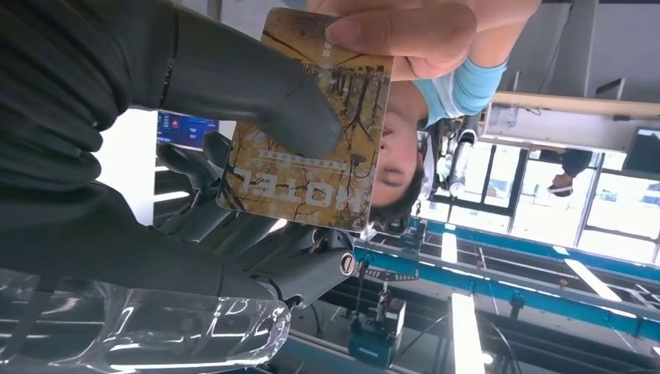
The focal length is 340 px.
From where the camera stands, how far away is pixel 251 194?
0.405 feet

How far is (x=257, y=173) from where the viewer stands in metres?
0.124

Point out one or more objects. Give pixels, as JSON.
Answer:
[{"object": "yellow-brown room key card", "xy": [310, 181]}]
